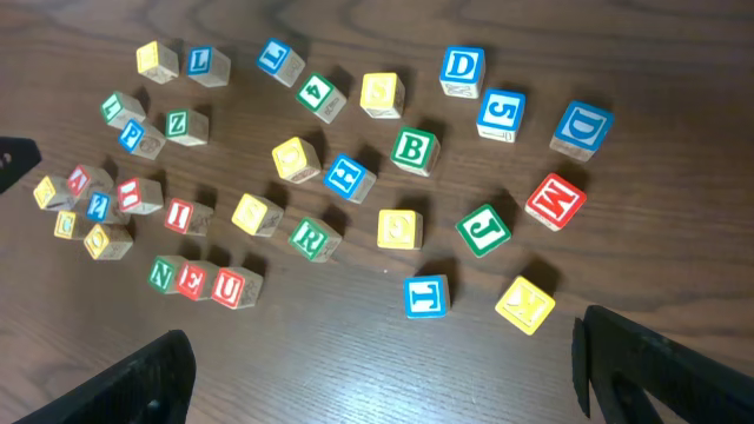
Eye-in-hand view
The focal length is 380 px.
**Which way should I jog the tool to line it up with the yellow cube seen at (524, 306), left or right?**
right

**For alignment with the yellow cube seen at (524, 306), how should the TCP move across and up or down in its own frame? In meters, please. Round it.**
right 0.11 meters / down 0.10 meters

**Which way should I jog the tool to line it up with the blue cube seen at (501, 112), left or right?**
right

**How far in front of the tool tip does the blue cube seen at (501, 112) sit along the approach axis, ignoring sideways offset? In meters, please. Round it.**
0.22 meters

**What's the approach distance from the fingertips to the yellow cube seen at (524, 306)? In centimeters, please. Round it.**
14 centimeters

